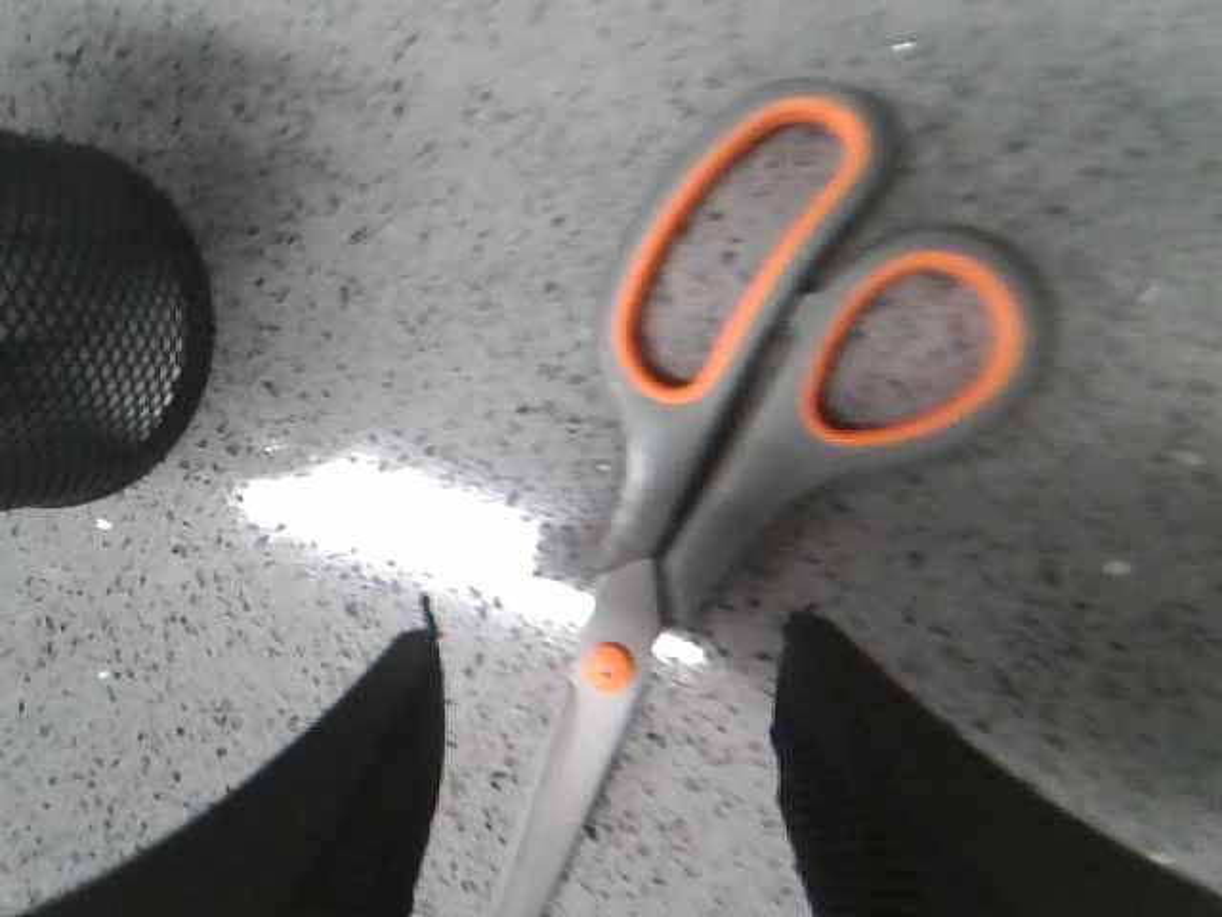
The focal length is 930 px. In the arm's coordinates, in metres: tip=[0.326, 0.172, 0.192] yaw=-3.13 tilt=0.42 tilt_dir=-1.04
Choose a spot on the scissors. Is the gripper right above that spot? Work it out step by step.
Scissors: pixel (715, 467)
Going straight down, the gripper lands at: (696, 597)
Offset right in the picture ≈ 0.004 m
Offset up in the picture ≈ 0.026 m
Picture right, in the arm's axes = (cos(yaw), sin(yaw)) = (cos(-3.13), sin(-3.13)) = (-1.000, -0.012)
Picture up, in the arm's axes = (-sin(yaw), cos(yaw)) = (0.012, -1.000)
Move = offset right × picture right + offset up × picture up = 0.004 × (-1.000, -0.012) + 0.026 × (0.012, -1.000) = (-0.004, -0.026) m
New position = tip + move = (0.326, 0.172) + (-0.004, -0.026) = (0.322, 0.146) m
Distance to move = √((-0.004)² + (-0.026)²) = 0.026 m
Lined up (within 0.02 m)? 0.026 ≥ 0.02, so no
